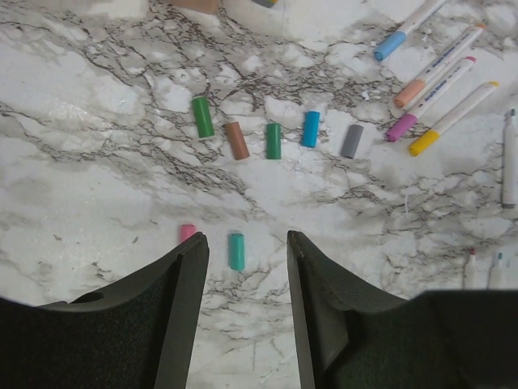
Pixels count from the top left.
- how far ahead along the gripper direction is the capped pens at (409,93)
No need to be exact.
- 7 inches
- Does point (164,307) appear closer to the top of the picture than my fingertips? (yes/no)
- No
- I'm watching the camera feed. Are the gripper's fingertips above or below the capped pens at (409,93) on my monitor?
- Below
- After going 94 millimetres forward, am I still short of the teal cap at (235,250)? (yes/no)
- No
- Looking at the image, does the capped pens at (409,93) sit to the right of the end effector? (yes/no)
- Yes
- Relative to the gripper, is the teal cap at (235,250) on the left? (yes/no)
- Yes
